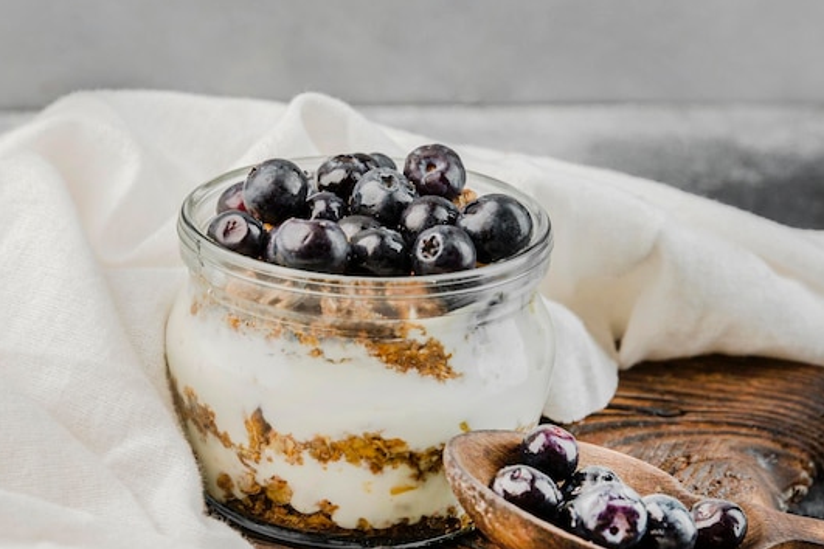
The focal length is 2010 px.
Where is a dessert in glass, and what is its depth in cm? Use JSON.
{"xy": [353, 341], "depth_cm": 39.3}
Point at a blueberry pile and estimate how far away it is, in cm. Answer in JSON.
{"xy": [368, 216], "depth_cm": 40.4}
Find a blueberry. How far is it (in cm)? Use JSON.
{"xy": [309, 245], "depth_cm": 38.6}
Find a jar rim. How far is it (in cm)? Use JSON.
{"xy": [348, 283], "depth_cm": 38.6}
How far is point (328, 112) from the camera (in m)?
0.483
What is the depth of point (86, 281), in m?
0.429
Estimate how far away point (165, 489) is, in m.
0.401
